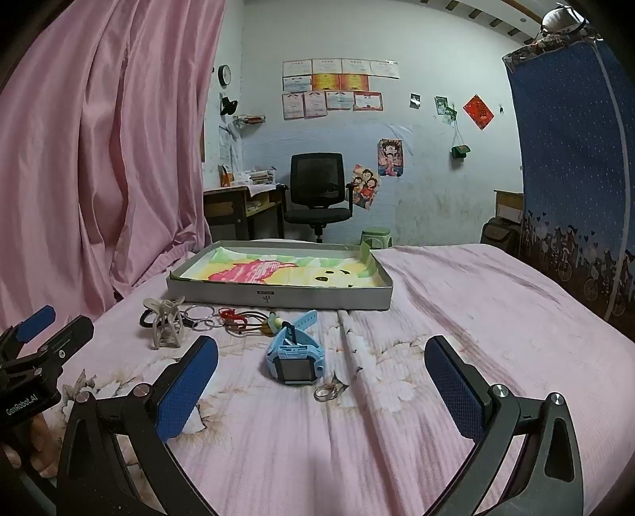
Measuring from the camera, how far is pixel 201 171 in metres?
1.035

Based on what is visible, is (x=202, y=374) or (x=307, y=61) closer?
(x=202, y=374)

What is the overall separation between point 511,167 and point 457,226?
1.079 m

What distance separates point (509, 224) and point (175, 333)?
5.813 feet

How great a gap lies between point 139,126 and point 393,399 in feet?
3.603

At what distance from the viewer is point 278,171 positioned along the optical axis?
2115 millimetres

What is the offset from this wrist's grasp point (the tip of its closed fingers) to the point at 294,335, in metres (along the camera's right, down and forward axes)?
(-0.028, 0.038, 0.130)

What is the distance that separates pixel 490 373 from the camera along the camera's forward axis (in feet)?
0.587

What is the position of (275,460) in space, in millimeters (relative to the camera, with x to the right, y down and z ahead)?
(-29, 127, 122)

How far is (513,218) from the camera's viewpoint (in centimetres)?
119.7

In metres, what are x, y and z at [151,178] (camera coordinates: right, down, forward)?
(-0.655, -0.352, 0.745)

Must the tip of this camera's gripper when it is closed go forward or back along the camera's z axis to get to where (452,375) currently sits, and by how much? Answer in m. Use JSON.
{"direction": "back", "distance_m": 0.053}

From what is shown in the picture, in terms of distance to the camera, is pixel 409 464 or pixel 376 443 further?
pixel 376 443

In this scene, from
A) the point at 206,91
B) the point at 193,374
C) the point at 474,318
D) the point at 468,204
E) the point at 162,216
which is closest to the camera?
the point at 193,374

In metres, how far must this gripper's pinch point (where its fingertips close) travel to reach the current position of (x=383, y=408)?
0.090

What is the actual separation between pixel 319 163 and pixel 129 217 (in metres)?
1.685

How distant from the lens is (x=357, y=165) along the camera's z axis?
209.2 centimetres

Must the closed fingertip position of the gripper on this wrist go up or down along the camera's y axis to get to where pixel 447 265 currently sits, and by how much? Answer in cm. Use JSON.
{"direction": "up", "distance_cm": 4.1}

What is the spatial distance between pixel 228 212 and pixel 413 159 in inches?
71.05

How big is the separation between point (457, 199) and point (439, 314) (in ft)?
7.663

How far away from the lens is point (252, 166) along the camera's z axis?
210.0 cm

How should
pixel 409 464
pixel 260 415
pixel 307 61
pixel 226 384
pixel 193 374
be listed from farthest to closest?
pixel 307 61
pixel 226 384
pixel 260 415
pixel 409 464
pixel 193 374

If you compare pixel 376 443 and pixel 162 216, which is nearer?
pixel 376 443

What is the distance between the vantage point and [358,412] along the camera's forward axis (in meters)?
0.168

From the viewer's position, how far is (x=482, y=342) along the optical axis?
229 mm

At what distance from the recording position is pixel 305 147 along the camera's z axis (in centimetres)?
204.8

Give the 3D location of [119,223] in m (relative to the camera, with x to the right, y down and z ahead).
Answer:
(-0.567, -0.127, 0.514)
